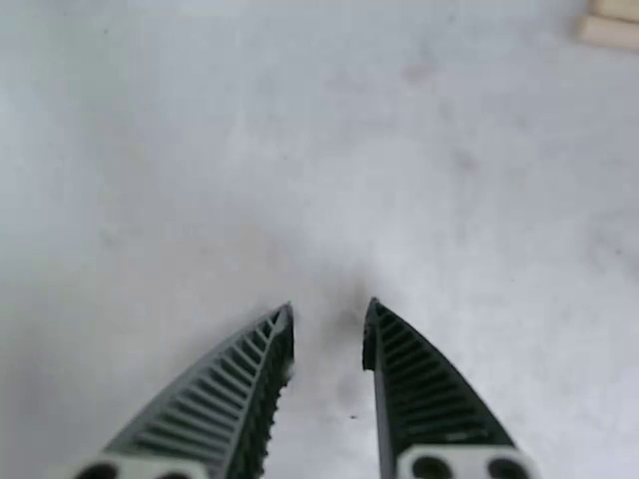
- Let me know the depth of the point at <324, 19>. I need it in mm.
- 128mm
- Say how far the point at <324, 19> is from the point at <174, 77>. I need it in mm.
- 48mm
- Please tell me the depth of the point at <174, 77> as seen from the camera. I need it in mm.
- 137mm
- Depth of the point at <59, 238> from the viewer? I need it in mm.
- 148mm
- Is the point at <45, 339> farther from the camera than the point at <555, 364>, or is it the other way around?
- the point at <45, 339>
